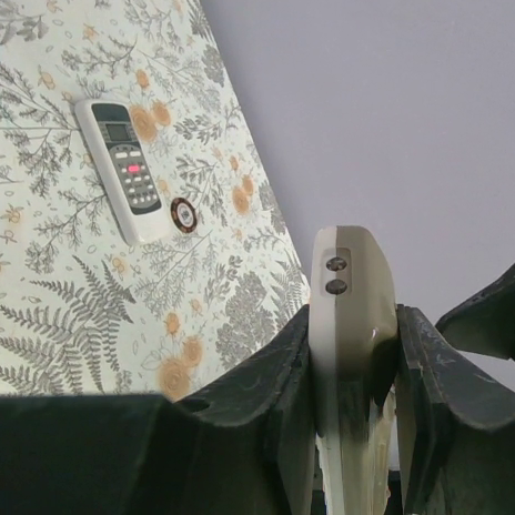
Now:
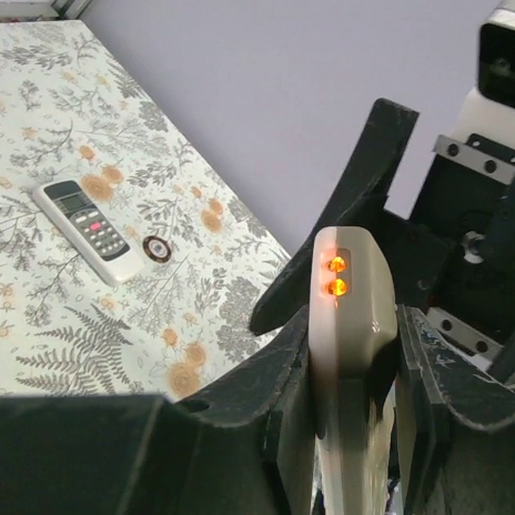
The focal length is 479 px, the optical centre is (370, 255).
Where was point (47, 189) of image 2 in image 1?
[94, 106]
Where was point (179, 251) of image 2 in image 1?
[203, 224]
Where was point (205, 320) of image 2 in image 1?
[210, 312]
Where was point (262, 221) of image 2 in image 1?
[284, 216]
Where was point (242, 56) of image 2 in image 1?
[333, 39]
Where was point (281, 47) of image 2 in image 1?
[378, 46]
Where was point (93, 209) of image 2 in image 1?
[136, 147]
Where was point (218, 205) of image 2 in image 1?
[249, 185]
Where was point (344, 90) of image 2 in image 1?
[425, 115]
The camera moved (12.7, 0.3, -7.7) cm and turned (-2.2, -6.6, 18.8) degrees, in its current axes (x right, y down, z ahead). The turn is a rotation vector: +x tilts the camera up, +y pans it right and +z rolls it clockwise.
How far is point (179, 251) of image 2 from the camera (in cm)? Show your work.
Same point in image 1: (203, 224)
Lens distortion: small
Corrected for the turn = (203, 224) rotated by (2.2, 6.6, -18.8) degrees = (258, 252)
Shift in x = 258 − 179 = 79 px
Pixels from centre = 258 − 370 = -112 px
Depth = (focal length × move right − pixels from centre × move ahead) / shift = (479 × 12.7 − (-112) × (-7.7)) / 79 = (6083.3 − 862.4) / 79 = 5220.9 / 79 = 66.1 cm
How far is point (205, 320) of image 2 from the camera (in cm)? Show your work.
Same point in image 1: (210, 312)
Lens distortion: small
Corrected for the turn = (210, 312) rotated by (2.2, 6.6, -18.8) degrees = (292, 330)
Shift in x = 292 − 205 = 87 px
Pixels from centre = 292 − 370 = -78 px
Depth = (focal length × move right − pixels from centre × move ahead) / shift = (479 × 12.7 − (-78) × (-7.7)) / 87 = (6083.3 − 600.6) / 87 = 5482.7 / 87 = 63.0 cm
